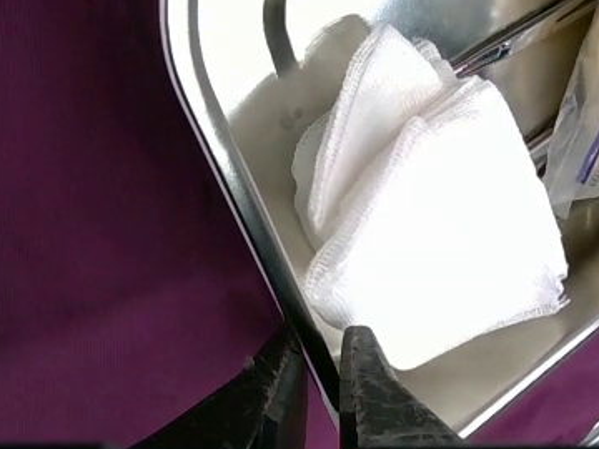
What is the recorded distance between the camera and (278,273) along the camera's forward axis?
0.417 ft

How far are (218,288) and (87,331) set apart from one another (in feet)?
0.11

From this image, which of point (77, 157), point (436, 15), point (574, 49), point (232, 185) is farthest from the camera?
point (574, 49)

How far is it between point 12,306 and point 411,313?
90mm

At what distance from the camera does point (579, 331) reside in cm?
18.9

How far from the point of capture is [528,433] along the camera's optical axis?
29.9 centimetres

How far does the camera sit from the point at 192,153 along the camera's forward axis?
5.91 inches

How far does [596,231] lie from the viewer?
223mm

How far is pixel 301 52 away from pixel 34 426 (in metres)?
0.11

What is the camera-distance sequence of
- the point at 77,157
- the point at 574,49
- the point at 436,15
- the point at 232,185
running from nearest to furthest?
the point at 232,185, the point at 77,157, the point at 436,15, the point at 574,49

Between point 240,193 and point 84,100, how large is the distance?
4.0 cm

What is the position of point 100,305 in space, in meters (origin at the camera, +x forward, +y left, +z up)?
(0.157, 0.047, -0.019)

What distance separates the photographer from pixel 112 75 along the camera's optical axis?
0.13 metres

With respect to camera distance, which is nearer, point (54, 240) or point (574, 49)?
point (54, 240)

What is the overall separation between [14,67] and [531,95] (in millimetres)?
138

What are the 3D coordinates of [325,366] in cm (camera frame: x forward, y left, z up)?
(13.7, -0.6, -3.0)

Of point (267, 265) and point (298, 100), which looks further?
point (298, 100)

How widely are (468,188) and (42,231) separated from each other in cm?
9.5

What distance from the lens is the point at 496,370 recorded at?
0.18 metres

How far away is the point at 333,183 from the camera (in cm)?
14.2

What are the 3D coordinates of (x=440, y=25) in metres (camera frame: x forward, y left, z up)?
(0.165, -0.035, 0.050)

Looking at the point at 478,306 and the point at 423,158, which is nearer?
the point at 423,158

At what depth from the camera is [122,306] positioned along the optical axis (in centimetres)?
16.0
